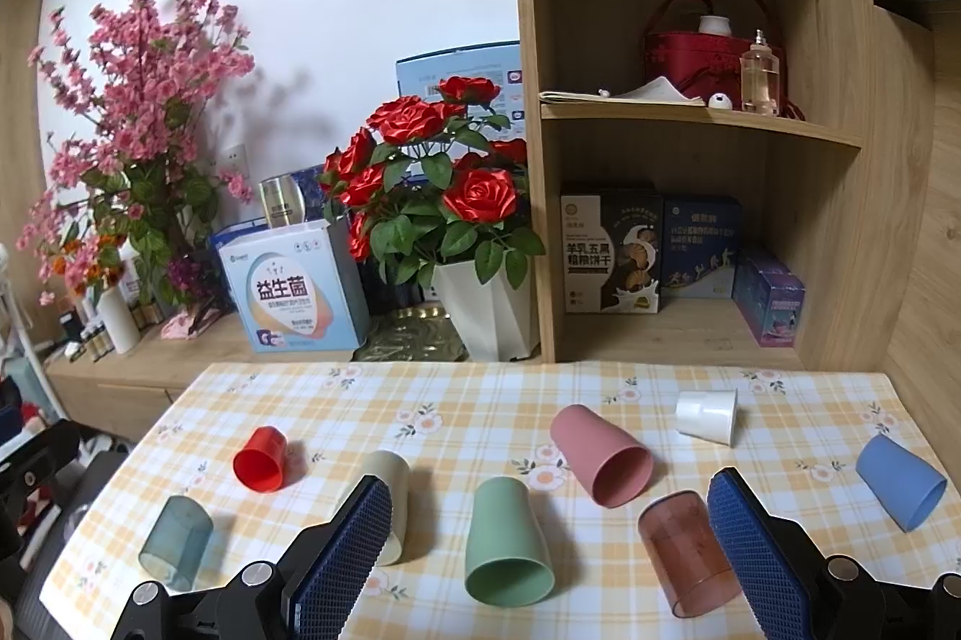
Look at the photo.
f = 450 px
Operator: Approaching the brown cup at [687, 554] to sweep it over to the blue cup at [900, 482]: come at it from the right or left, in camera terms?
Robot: Left
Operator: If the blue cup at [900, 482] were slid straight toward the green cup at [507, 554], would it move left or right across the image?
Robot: Left
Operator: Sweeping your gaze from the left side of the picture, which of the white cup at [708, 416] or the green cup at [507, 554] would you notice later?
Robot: The white cup
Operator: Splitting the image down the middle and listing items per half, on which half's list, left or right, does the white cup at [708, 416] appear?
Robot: Right
